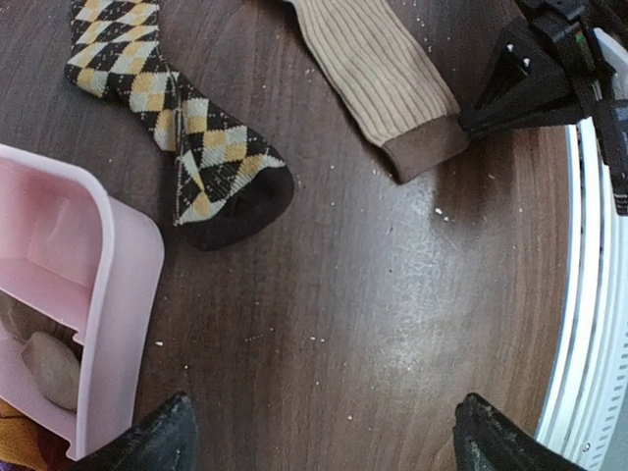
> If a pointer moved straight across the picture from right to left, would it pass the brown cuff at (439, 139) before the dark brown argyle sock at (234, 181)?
Yes
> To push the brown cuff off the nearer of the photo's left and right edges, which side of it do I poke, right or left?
Left
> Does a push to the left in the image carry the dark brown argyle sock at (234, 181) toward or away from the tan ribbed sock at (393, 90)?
Away from
